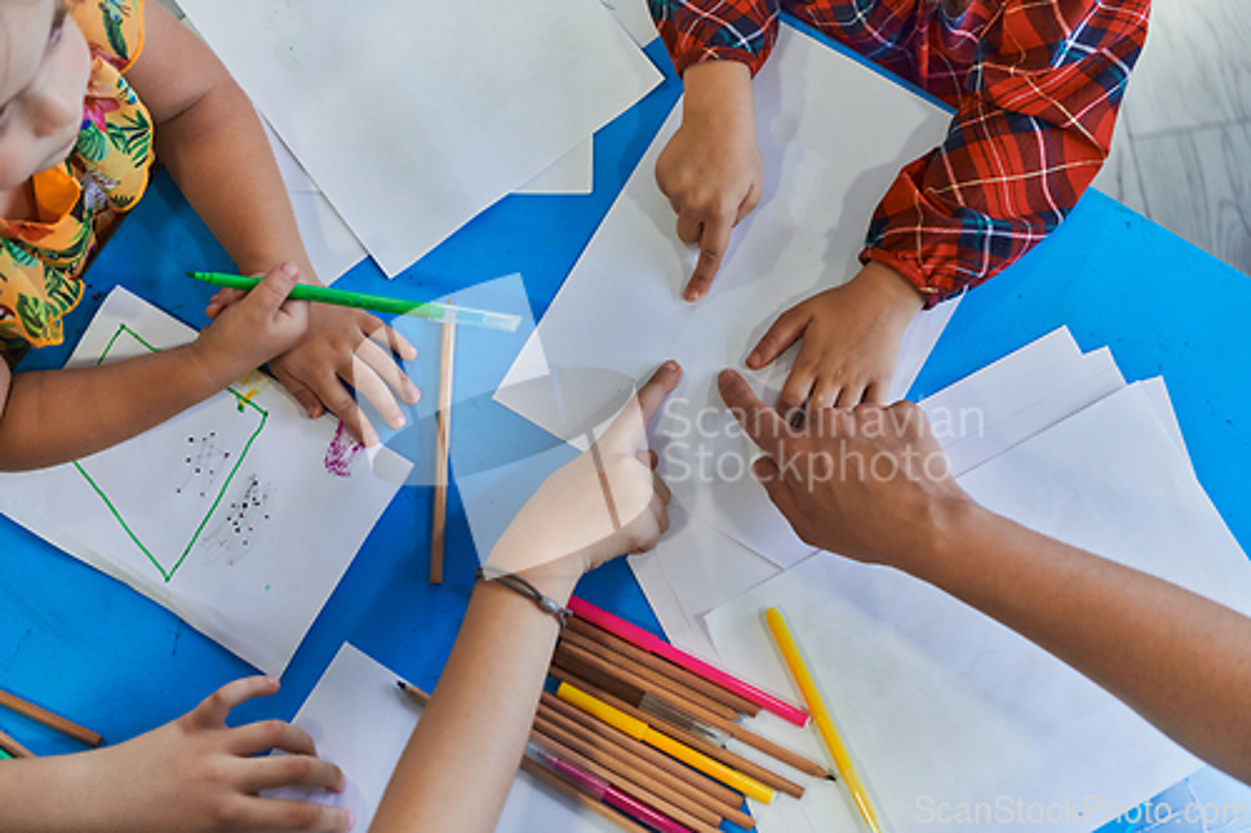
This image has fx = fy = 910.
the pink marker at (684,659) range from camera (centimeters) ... 48.3
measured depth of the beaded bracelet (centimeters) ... 46.4
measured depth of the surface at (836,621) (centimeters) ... 48.8
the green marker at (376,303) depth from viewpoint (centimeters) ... 46.2
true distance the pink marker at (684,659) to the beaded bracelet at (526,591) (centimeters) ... 9.3
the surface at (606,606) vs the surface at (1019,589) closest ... surface at (1019,589)
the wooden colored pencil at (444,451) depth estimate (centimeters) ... 51.5
